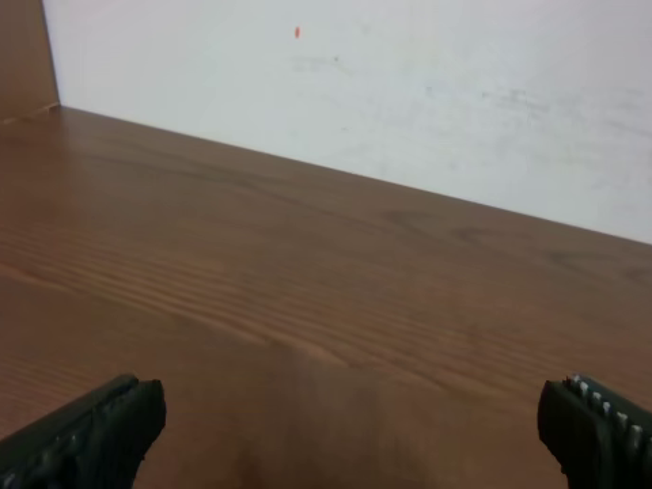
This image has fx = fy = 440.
Which is nearer to us in this shot, the spot at (x=178, y=37) or the spot at (x=610, y=279)?

The spot at (x=610, y=279)

How far is the spot at (x=558, y=254) from where the picture was taken, in mm?

507 millimetres

What's the camera's distance to the spot at (x=605, y=177), in mm?

540 millimetres

what is distance of the spot at (x=420, y=298) to the camera
(in mm)

404 millimetres

Which lies at a shorter distance from the camera: the spot at (x=309, y=235) or the spot at (x=155, y=268)?

The spot at (x=155, y=268)

What's the as-the-crow-flies distance from the spot at (x=605, y=177) to the spot at (x=420, y=298), in mm?

332 millimetres

Can you measure the spot at (x=558, y=254) to the spot at (x=178, y=37), in mm?

558 millimetres

